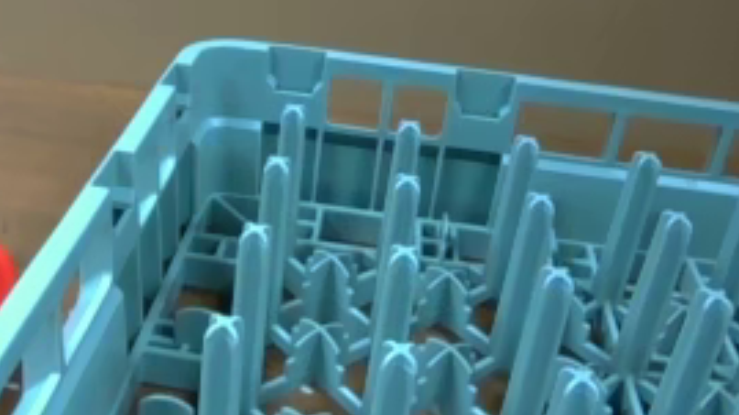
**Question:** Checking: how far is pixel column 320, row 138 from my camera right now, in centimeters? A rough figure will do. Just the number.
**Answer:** 47

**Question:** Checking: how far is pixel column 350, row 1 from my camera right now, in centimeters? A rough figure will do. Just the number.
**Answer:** 58

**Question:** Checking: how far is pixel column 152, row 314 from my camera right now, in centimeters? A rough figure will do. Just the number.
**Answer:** 39

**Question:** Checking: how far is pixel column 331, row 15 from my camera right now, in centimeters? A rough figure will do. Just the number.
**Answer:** 59

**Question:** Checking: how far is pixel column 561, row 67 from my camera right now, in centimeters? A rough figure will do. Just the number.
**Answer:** 60

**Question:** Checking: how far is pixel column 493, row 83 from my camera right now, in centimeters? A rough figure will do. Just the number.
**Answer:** 45

